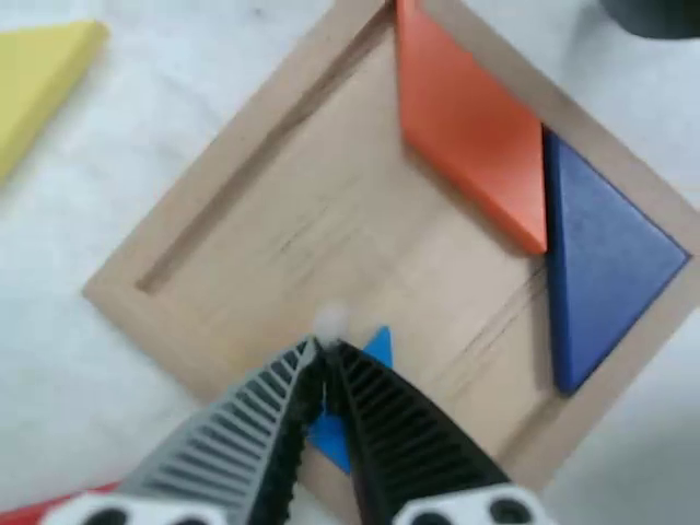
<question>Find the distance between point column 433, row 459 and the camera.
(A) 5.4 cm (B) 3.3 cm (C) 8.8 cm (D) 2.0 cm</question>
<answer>C</answer>
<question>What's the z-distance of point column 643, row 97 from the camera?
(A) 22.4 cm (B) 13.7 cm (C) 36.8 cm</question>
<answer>B</answer>
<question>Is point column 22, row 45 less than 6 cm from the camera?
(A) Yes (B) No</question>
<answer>B</answer>
